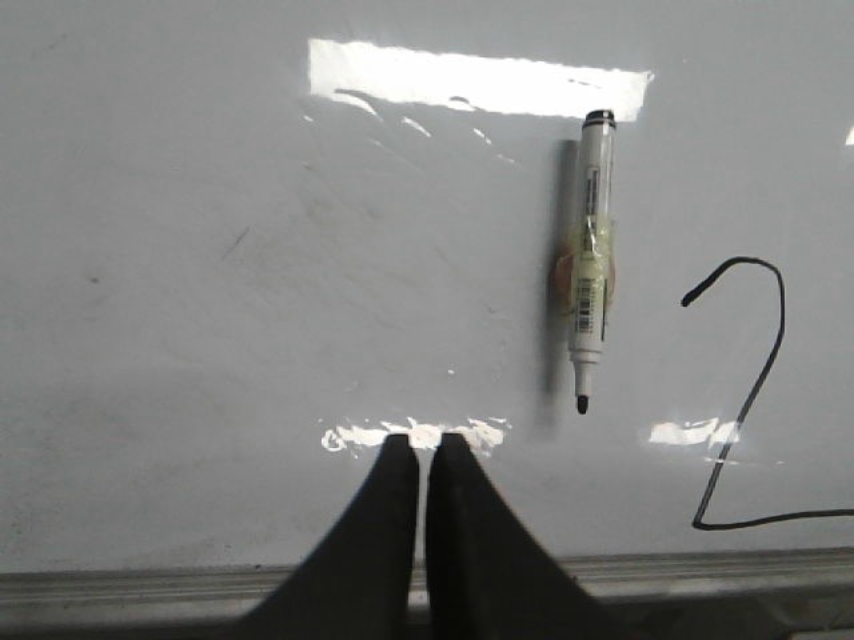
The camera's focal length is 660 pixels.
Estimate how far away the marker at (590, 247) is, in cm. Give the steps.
Real span: about 13.5 cm
Endpoints: (587, 407), (594, 111)
Span in pixels = sqrt((594 - 587)^2 + (407 - 111)^2) = 296 px
Distance = focal length * real span / span in pixels = 660 * 13.5 / 296 = 30.1 cm
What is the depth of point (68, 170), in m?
0.246
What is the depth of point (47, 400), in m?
0.238
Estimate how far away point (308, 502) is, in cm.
26.1
